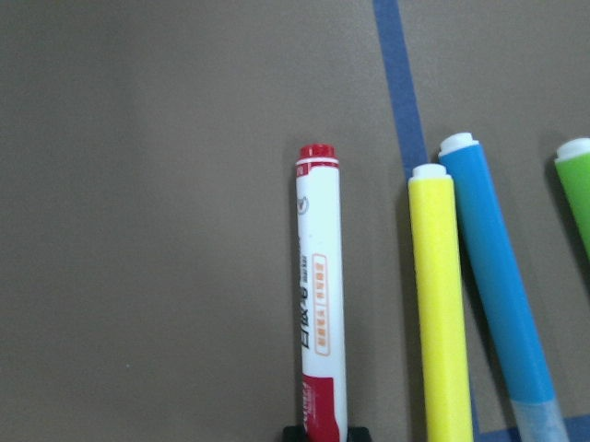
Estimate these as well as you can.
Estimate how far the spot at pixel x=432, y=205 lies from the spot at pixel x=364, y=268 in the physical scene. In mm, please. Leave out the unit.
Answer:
33
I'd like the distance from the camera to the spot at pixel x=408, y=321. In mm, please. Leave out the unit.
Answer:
156
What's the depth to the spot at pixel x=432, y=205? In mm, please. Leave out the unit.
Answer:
146
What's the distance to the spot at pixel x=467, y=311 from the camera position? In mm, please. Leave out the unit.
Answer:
157
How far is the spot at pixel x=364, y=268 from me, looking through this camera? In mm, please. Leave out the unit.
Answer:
157
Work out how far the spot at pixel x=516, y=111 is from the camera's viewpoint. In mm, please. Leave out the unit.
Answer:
164
